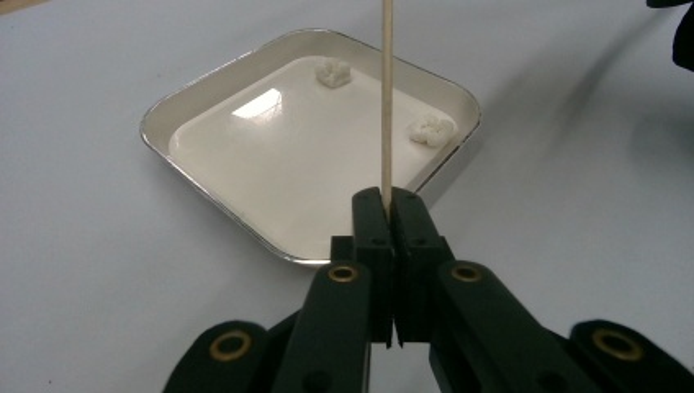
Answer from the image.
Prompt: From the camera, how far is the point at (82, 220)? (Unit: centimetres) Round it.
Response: The camera is 17 centimetres from the point at (82, 220).

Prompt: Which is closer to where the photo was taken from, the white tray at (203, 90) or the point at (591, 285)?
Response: The point at (591, 285) sits closer.

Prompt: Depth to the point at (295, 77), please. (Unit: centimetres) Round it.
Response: 25 centimetres, roughly.

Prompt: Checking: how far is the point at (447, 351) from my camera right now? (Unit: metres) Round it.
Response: The depth is 0.07 metres.

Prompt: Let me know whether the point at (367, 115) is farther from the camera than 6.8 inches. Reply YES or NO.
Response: YES.

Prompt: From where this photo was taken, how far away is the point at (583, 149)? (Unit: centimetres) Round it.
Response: Close to 21 centimetres.

